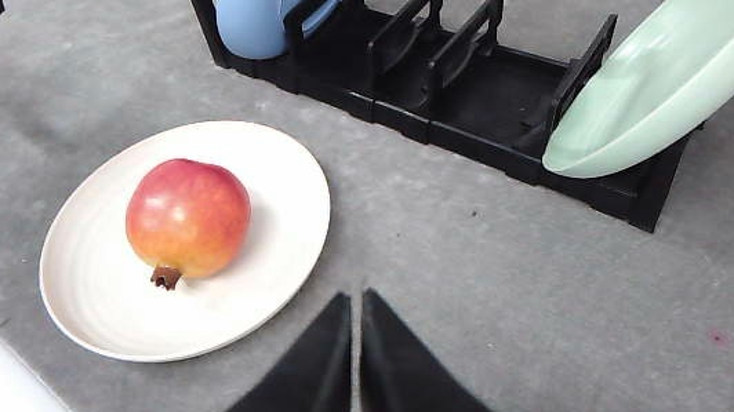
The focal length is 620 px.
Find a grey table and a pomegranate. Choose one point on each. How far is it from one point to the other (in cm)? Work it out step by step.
Grey table: at (522, 291), depth ≈ 39.0 cm
Pomegranate: at (188, 219), depth ≈ 37.7 cm
Gap in the image plane ≈ 21.0 cm
Depth gap = 39.0 - 37.7 = 1.3 cm
Total distance = √(gap in the image plane² + depth gap²) = √(21.0² + 1.3²) = 21.0 cm
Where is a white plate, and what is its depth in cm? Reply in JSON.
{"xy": [275, 186], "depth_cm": 46.9}
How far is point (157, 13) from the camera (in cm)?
66.4
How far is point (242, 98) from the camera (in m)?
0.554
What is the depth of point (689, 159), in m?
0.442
